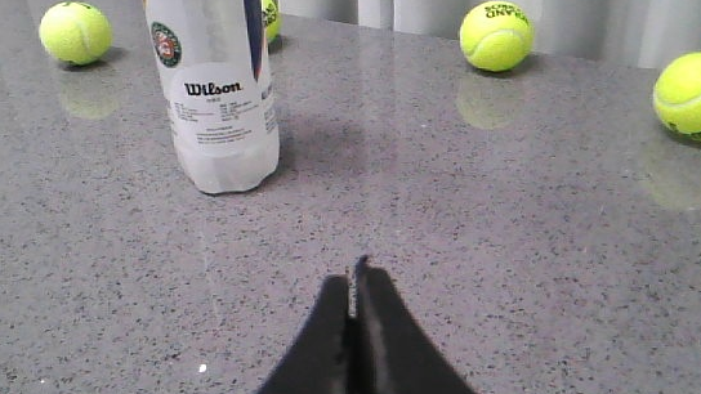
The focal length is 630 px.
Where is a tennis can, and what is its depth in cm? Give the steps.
Pixel: (205, 32)
Endpoints: (151, 39), (263, 23)
Apparent size = √((263 - 151)² + (39 - 23)²) = 113 px
Real size ≈ 7.0 cm
Distance = focal length × real size / apparent size = 630 × 7.0 / 113 = 39.0 cm
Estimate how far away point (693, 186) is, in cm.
45.0
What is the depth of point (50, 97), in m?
0.62
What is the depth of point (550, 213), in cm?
42.7
